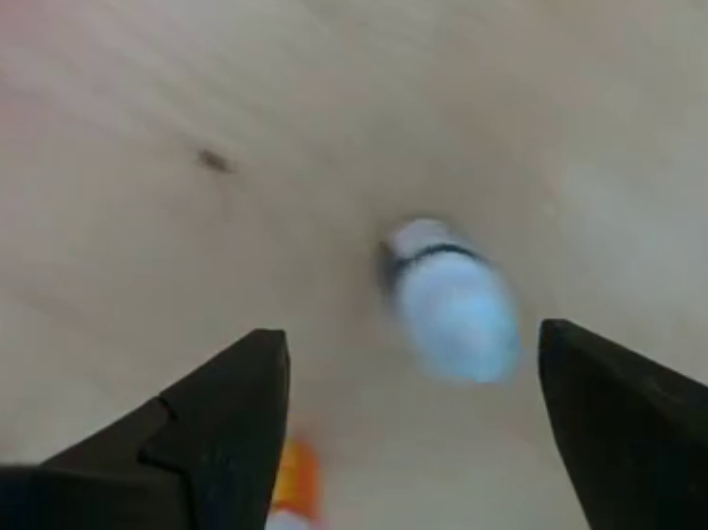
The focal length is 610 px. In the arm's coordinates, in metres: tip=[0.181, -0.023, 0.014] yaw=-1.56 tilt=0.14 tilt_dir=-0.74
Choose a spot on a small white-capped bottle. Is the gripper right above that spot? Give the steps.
Small white-capped bottle: at (448, 297)
Where the gripper would land: (402, 309)
Gap right in the image ≈ 0.007 m
Gap up in the image ≈ 0.005 m
Image right, in the arm's axes = (cos(yaw), sin(yaw)) = (cos(-1.56), sin(-1.56)) = (0.011, -1.000)
Image up, in the arm's axes = (-sin(yaw), cos(yaw)) = (1.000, 0.011)
Move = gap right × image right + gap up × image up = 0.007 × (0.011, -1.000) + 0.005 × (1.000, 0.011) = (0.005, -0.007) m
Goal = tip + move = (0.181, -0.023) + (0.005, -0.007) = (0.186, -0.030) m
Distance to move = √(0.005² + (-0.007)²) = 0.009 m
Lined up (within 0.02 m)? 0.009 < 0.02, so yes
